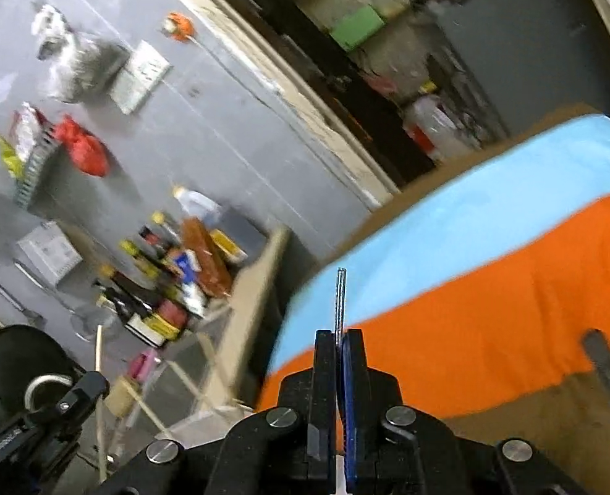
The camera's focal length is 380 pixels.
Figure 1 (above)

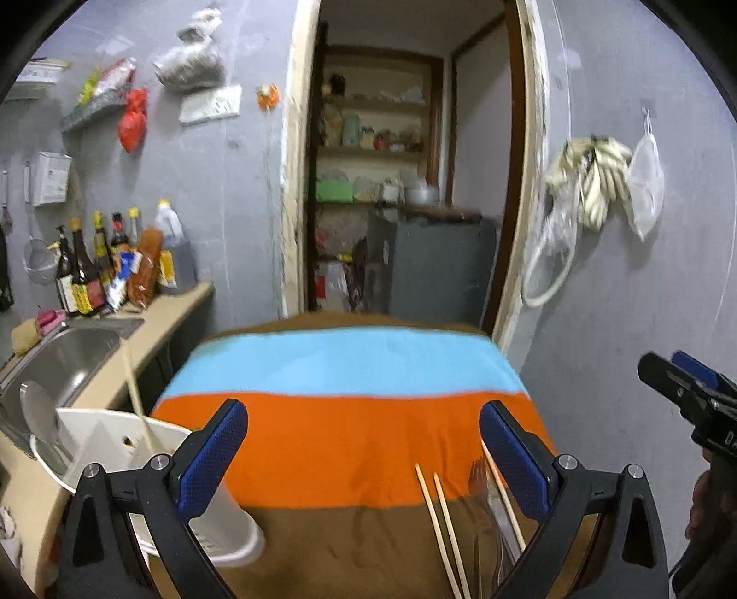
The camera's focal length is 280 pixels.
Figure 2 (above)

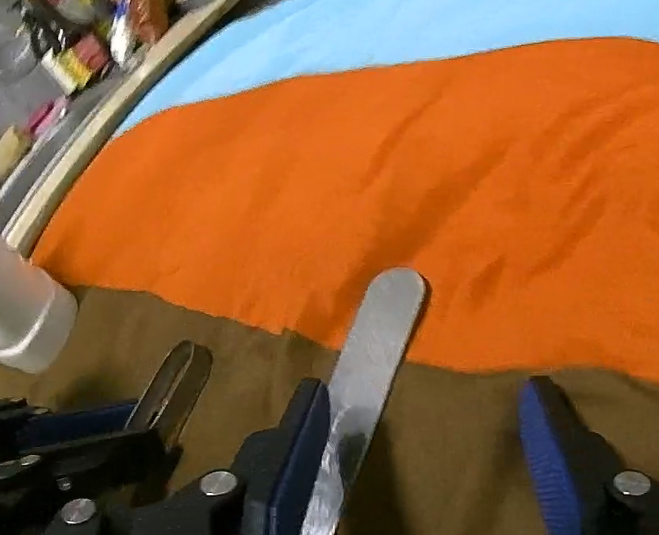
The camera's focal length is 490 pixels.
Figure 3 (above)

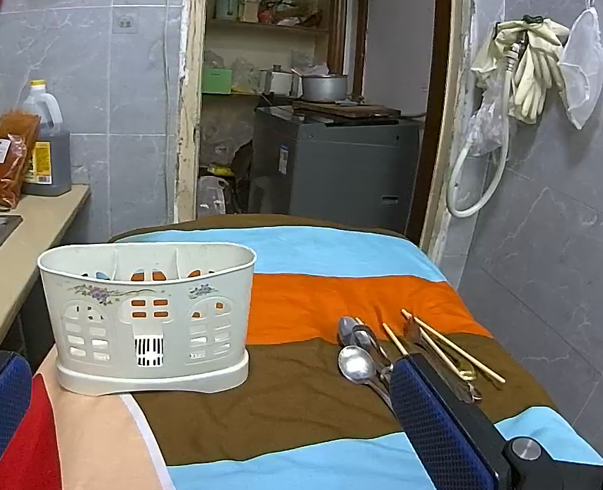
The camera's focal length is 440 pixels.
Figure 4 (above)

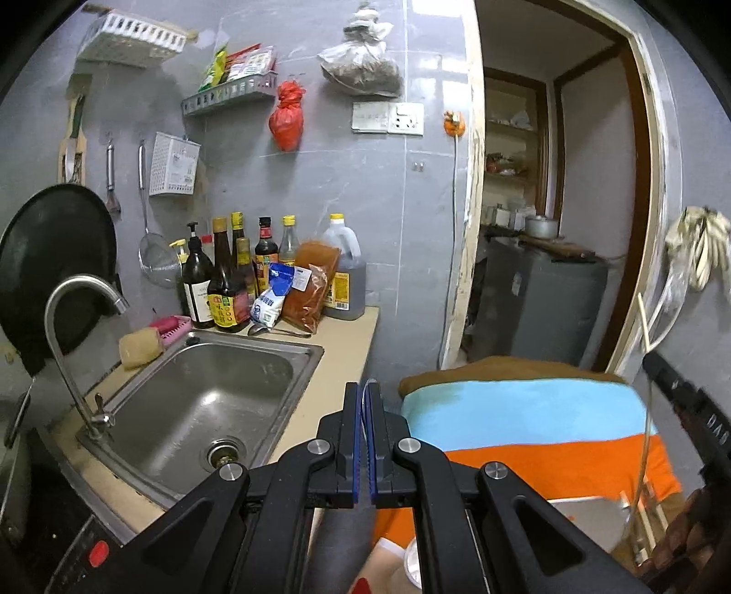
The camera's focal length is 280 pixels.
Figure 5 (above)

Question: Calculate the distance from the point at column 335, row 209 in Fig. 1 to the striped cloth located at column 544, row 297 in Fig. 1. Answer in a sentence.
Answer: The straight-line distance between the point at column 335, row 209 in Fig. 1 and the striped cloth located at column 544, row 297 in Fig. 1 is 0.637 metres.

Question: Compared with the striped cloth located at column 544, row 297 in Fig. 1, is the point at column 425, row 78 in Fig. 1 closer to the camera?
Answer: No

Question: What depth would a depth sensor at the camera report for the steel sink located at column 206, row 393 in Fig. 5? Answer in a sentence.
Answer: The distance from the camera to the steel sink located at column 206, row 393 in Fig. 5 comes out to 0.589 metres.

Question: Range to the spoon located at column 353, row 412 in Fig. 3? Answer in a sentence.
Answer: The distance from the camera to the spoon located at column 353, row 412 in Fig. 3 comes out to 0.138 metres.

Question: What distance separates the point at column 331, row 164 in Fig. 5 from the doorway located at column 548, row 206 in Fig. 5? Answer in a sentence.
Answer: Going straight from the point at column 331, row 164 in Fig. 5 to the doorway located at column 548, row 206 in Fig. 5 covers 1.680 metres.

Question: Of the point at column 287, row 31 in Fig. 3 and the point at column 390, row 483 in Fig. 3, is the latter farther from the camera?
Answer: No

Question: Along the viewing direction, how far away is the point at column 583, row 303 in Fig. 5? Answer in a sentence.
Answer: Along the camera's viewing axis, the point at column 583, row 303 in Fig. 5 is 1.008 metres out.

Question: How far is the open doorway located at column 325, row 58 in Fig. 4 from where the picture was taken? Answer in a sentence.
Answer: The camera depth at the open doorway located at column 325, row 58 in Fig. 4 is 2.203 metres.

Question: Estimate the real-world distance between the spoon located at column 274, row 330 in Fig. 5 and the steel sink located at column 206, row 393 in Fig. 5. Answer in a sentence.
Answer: The vector from the spoon located at column 274, row 330 in Fig. 5 to the steel sink located at column 206, row 393 in Fig. 5 has a length of 0.235 metres.

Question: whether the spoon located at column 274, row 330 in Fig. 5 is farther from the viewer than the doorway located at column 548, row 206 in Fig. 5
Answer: No

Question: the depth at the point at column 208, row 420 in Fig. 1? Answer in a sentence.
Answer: The distance from the camera to the point at column 208, row 420 in Fig. 1 comes out to 0.325 metres.

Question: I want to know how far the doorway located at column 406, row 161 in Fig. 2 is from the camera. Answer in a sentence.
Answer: Along the camera's viewing axis, the doorway located at column 406, row 161 in Fig. 2 is 1.823 metres out.

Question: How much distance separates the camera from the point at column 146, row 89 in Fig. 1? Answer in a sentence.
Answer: From where the picture was taken, the point at column 146, row 89 in Fig. 1 is about 0.756 metres away.

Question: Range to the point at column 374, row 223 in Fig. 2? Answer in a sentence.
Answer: From the lens, the point at column 374, row 223 in Fig. 2 is about 1.391 metres away.

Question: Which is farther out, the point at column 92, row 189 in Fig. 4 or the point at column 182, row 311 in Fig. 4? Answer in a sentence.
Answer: Checking the point at column 92, row 189 in Fig. 4 against the point at column 182, row 311 in Fig. 4, the farther from the camera turns out to be the point at column 92, row 189 in Fig. 4.

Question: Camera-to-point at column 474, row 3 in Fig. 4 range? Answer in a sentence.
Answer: The point at column 474, row 3 in Fig. 4 is at a depth of 0.988 metres.

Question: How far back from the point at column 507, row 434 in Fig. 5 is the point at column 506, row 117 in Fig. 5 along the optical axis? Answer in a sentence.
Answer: The extra depth of the point at column 506, row 117 in Fig. 5 over the point at column 507, row 434 in Fig. 5 is 1.087 metres.

